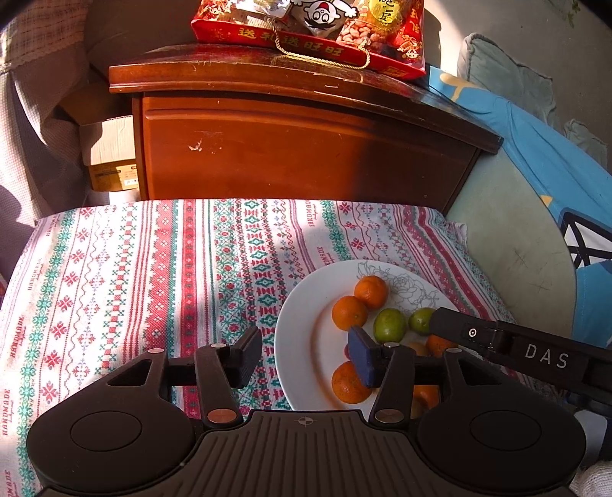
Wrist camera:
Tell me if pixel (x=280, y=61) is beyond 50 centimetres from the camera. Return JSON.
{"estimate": false}
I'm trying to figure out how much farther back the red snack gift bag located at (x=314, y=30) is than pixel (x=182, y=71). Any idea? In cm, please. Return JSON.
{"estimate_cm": 14.5}
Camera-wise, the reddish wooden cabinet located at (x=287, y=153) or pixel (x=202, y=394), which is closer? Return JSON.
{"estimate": "pixel (x=202, y=394)"}
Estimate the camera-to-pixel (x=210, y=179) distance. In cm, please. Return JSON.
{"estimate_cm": 30.7}
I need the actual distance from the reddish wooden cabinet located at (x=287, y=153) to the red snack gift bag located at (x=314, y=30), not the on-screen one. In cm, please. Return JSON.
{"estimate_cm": 25.4}
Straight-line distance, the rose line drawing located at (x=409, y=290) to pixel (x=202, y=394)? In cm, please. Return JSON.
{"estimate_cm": 25.7}
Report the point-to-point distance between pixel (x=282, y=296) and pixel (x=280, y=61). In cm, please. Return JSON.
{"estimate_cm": 24.8}
